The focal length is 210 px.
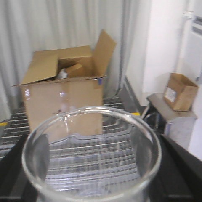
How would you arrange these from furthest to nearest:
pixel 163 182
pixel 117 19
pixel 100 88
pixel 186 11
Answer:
pixel 117 19 > pixel 186 11 > pixel 100 88 > pixel 163 182

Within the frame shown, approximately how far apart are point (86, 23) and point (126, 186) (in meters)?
1.759

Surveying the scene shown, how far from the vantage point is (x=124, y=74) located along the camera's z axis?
1.911m

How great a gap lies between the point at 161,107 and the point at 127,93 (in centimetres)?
59.0

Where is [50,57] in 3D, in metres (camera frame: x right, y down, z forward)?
(-0.384, -0.331, 1.564)

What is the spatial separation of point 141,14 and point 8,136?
54.63 inches

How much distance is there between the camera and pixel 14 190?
3.16 inches

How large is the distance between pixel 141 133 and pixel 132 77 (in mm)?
1980

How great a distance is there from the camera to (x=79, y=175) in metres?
0.126

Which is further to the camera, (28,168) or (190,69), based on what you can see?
(190,69)

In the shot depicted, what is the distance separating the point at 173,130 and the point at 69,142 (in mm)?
1455

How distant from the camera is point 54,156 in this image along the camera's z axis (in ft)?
0.412

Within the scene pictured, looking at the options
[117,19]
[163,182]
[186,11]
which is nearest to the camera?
[163,182]

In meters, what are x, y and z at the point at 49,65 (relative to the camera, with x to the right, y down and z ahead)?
(-0.358, -0.251, 1.422)

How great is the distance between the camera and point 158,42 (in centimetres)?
168.2

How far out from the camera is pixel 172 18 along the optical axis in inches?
62.54

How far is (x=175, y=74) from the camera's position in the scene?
1.528 m

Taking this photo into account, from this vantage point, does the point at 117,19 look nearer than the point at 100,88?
No

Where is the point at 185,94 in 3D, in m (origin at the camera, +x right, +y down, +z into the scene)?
(0.561, -0.042, 1.408)

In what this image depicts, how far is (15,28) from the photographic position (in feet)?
5.421

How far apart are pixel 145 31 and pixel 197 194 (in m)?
1.732

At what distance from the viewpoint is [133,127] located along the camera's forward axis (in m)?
0.125

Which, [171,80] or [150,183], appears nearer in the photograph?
[150,183]
